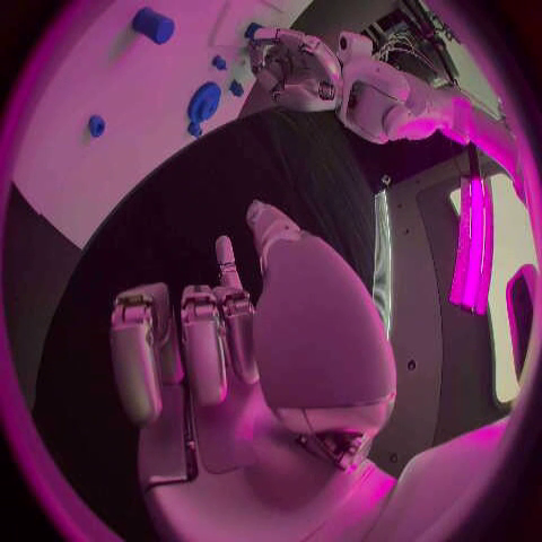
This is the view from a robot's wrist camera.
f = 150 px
<question>Please tell me the depth of the surface at (146,155) as seen from the camera. I need it in metres. Leave out the unit.</question>
<answer>0.15</answer>
<question>What is the distance between the camera and the surface at (291,132) (metres)? Leave out the unit.</question>
<answer>1.02</answer>
<question>The surface at (374,206) is it farther from camera than the surface at (317,209)?</question>
<answer>Yes</answer>
<question>From where this photo was taken, how far away is the surface at (392,198) (metres)? Leave out the unit.</question>
<answer>1.82</answer>
<question>Let me know the depth of the surface at (385,248). I need it in metres. Leave out the unit.</question>
<answer>1.57</answer>
<question>Say the depth of the surface at (375,255). I need it in metres. Leave out the unit.</question>
<answer>1.64</answer>
